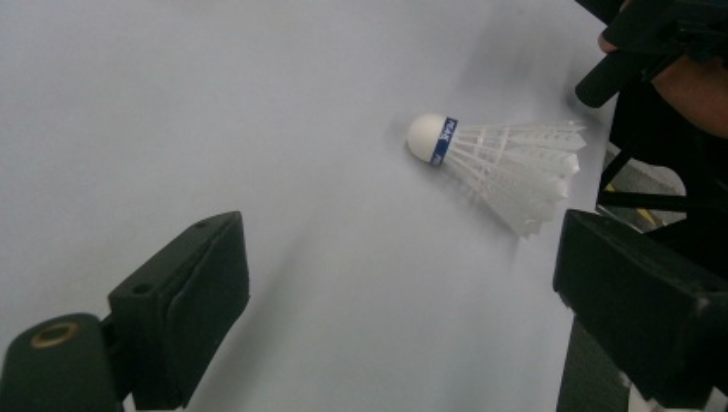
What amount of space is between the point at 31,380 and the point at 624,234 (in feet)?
0.346

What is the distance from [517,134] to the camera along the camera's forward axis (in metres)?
0.181

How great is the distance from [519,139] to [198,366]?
0.164 m

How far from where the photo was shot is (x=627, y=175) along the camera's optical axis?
146.3 cm

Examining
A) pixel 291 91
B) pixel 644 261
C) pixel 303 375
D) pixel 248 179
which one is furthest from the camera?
pixel 291 91

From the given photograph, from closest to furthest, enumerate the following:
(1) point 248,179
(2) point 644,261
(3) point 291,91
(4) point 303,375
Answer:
1. (2) point 644,261
2. (4) point 303,375
3. (1) point 248,179
4. (3) point 291,91

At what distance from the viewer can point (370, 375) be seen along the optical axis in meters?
0.153

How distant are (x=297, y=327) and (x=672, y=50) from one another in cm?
19.6

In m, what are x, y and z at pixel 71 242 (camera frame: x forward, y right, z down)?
(0.135, -0.107, 0.013)

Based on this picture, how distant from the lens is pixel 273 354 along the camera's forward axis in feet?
0.470

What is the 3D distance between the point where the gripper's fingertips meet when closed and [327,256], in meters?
0.062

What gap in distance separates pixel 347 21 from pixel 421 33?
2.17 inches

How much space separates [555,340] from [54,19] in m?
0.286

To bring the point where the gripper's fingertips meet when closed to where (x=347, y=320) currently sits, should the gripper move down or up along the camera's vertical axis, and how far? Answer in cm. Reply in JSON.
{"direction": "down", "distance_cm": 4.1}

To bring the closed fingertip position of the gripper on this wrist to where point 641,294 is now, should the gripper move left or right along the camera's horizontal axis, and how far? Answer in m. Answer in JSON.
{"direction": "right", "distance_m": 0.041}

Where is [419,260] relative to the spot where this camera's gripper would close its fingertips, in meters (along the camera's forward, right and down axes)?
(0.070, 0.018, 0.019)

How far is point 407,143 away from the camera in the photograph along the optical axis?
20.3cm

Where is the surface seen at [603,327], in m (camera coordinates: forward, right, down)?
(0.076, 0.049, 0.025)

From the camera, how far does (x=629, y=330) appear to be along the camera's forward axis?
2.75 inches

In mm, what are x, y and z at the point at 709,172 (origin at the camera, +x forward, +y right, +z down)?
(275, 257, -25)

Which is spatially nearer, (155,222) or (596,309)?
(596,309)

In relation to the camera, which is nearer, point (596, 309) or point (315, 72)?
point (596, 309)

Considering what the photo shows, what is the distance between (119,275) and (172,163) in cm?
5.1

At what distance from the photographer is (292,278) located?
6.24 inches

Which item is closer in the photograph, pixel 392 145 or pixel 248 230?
pixel 248 230

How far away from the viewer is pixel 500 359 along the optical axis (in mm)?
177

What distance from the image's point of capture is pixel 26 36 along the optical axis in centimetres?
16.1
